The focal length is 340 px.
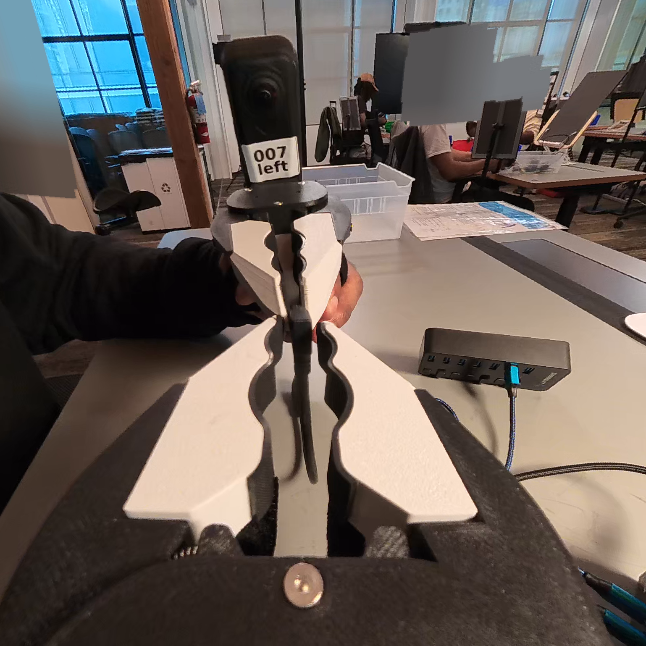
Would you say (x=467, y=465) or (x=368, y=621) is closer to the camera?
(x=368, y=621)

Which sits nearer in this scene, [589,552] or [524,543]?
[524,543]

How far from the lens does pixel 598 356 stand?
34.5 cm

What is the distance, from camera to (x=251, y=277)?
0.581 ft

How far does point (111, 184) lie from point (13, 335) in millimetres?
4627

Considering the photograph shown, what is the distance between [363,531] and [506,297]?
1.486 ft

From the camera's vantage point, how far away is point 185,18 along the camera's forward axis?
459.1 cm

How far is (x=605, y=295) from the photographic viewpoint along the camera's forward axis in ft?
1.492

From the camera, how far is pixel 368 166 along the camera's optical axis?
4.075 meters

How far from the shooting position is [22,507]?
20.6cm

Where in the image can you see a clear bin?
(363, 198)

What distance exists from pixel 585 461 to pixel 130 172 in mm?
4299

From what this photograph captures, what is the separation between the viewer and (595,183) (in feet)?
7.080

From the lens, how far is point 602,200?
168.29 inches

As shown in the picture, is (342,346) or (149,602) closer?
(149,602)

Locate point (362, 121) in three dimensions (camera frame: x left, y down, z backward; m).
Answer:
(-0.403, -2.152, -3.922)

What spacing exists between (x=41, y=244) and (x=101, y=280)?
6.2cm

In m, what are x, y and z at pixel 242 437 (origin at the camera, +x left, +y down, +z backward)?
(0.019, 0.027, -0.077)
